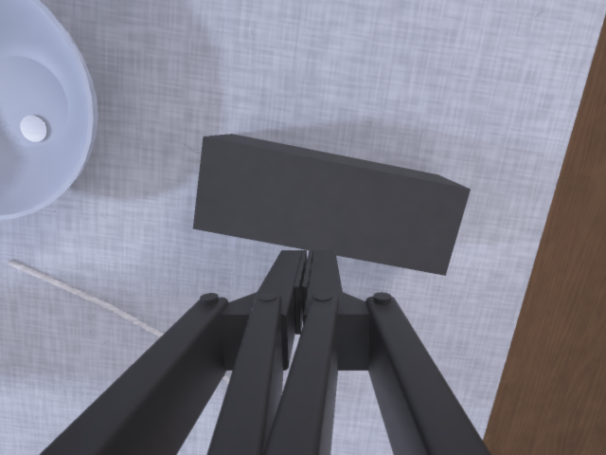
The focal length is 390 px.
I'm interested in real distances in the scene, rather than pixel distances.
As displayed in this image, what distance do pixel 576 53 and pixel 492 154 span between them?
0.090 meters

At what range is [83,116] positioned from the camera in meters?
0.298

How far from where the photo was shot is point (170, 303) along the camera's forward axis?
343mm

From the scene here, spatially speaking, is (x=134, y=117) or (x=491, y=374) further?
(x=491, y=374)

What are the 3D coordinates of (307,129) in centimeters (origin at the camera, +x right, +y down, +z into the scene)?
(0.4, -7.5, 29.9)

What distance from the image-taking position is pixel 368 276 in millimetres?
326

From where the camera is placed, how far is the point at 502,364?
0.340 metres

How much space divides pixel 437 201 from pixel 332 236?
0.223 ft

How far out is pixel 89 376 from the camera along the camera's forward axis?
0.366 m

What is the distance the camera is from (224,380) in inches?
13.95

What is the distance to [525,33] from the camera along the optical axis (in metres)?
0.273

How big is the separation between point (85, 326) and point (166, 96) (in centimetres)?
21.0

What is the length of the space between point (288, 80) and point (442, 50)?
11.5 cm

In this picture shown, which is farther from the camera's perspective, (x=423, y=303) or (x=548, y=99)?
(x=423, y=303)

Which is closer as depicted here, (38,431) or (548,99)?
(548,99)

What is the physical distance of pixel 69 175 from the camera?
0.288m

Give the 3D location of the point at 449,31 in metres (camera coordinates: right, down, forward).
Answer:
(0.106, -0.141, 0.276)
